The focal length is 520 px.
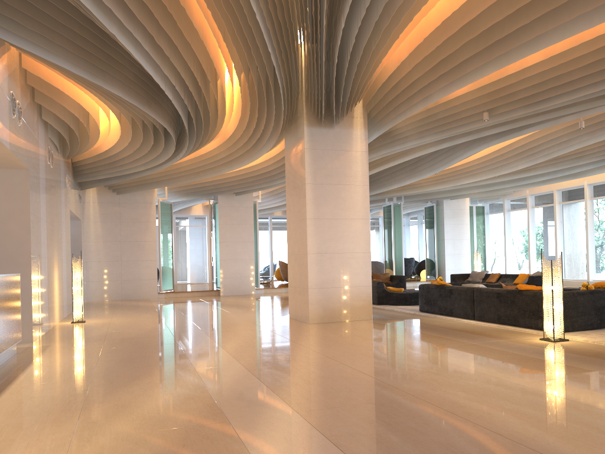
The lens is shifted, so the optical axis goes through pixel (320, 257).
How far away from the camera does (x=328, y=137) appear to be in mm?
9504

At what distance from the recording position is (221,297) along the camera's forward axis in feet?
57.1

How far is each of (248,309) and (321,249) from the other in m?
3.91

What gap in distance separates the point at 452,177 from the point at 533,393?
1358 cm

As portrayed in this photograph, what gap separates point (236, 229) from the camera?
60.9ft

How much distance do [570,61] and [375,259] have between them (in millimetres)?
21609

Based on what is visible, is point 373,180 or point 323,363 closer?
point 323,363

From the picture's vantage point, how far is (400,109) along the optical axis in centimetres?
886

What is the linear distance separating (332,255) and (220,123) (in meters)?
3.89

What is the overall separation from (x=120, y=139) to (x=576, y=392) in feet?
36.7

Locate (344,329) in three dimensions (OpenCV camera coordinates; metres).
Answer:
(0.38, 1.16, 8.44)

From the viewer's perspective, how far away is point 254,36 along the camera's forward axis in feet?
21.5

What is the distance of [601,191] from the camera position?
17475 mm

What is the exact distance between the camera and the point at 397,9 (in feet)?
20.0

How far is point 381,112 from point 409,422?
702cm

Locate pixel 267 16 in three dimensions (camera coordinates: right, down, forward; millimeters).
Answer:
(-555, -2503, 5459)

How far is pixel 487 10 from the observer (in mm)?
6044

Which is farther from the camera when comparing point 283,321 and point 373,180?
point 373,180

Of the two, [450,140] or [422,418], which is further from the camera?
[450,140]

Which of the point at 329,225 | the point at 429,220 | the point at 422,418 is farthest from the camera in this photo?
the point at 429,220

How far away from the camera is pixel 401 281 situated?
16.9 meters

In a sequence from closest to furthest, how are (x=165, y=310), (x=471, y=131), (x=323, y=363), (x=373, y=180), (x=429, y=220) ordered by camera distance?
(x=323, y=363) → (x=471, y=131) → (x=165, y=310) → (x=373, y=180) → (x=429, y=220)

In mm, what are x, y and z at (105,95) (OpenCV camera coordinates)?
(-3319, -2494, 8082)
